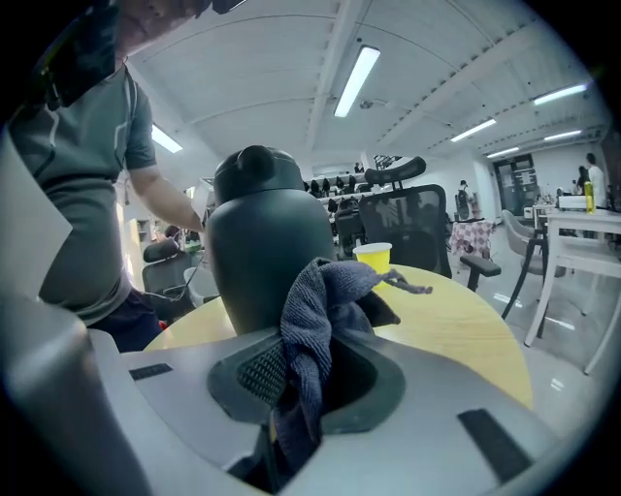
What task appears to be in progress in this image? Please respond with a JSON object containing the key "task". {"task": "Handling a dark cloth with a gripper at a round table, possibly to wipe a surface"}
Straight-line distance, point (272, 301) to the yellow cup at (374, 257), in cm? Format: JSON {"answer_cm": 20}
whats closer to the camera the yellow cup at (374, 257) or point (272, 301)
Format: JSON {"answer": "point (272, 301)"}
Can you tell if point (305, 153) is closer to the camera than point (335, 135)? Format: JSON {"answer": false}
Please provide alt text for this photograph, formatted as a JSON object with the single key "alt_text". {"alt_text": "Fisheye view from a gripper holding a dark cloth above a round table, with a person standing nearby in a bright indoor workspace."}
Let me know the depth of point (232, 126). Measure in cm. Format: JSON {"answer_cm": 188}
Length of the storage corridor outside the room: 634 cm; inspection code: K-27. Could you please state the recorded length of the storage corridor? 634 cm
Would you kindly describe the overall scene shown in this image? The photograph presents a wide-angle view of a bright indoor workspace with a white ceiling, strip lights, office chairs and tables. In the foreground, a gripper holds a dark greyish-blue cloth near a large dark rounded object on a light wooden table. A person in a short-sleeved top stands on the left, and other furnishings are visible in the background.
